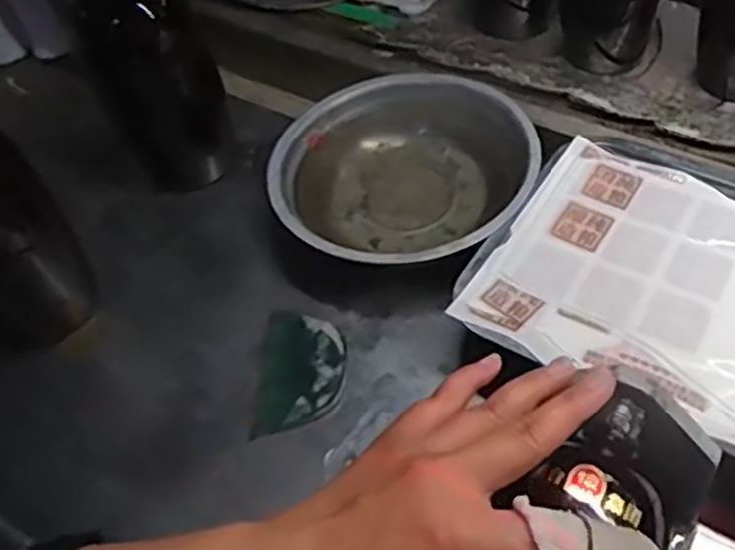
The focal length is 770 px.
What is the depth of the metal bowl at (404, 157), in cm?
60.1
